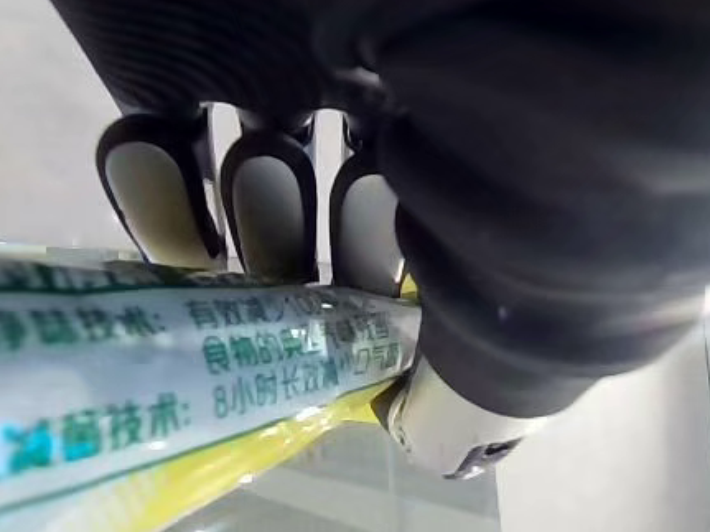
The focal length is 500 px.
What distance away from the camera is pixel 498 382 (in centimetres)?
9.0

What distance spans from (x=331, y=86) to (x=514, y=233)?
0.127ft

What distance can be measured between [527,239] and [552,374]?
2.6cm

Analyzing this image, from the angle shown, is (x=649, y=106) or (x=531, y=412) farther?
(x=531, y=412)

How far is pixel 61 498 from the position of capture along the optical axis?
0.163 feet

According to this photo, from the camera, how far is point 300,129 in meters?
0.10

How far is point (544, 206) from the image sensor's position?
0.210 feet

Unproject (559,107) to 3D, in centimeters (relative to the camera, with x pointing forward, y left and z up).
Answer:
(5.5, -2.2, 1.6)

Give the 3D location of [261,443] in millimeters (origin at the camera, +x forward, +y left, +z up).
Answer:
(74, 14, -27)

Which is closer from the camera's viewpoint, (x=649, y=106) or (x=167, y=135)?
(x=649, y=106)

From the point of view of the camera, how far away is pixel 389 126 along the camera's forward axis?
0.251 feet

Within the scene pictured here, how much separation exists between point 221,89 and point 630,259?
0.07 meters

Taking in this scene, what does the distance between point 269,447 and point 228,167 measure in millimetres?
52

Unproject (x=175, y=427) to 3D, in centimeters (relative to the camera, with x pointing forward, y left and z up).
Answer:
(5.9, 2.2, -2.0)

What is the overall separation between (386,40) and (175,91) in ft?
0.14

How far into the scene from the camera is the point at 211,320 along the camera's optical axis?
67 mm

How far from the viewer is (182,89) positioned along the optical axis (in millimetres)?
87

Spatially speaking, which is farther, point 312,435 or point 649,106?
point 312,435

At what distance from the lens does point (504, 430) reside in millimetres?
106

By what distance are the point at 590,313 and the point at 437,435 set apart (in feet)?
0.18

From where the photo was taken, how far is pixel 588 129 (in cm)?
5.5
